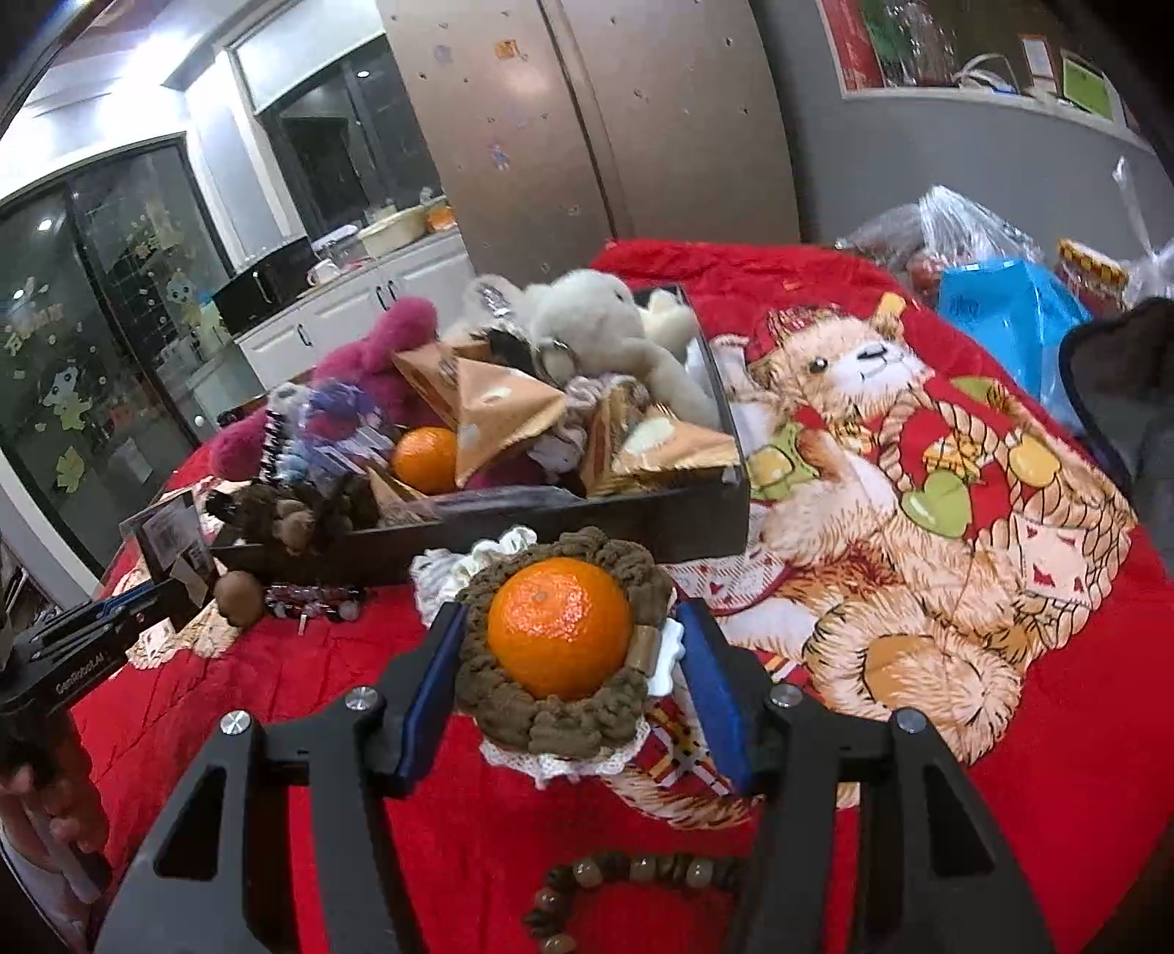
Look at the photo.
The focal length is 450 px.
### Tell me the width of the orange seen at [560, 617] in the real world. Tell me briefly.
It measures about 0.034m.

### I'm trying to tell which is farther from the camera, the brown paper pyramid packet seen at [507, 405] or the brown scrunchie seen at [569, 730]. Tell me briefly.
The farther one is the brown paper pyramid packet.

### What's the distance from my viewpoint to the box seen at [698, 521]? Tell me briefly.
Maybe 0.158m.

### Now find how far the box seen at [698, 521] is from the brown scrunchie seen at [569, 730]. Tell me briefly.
It's about 0.092m.

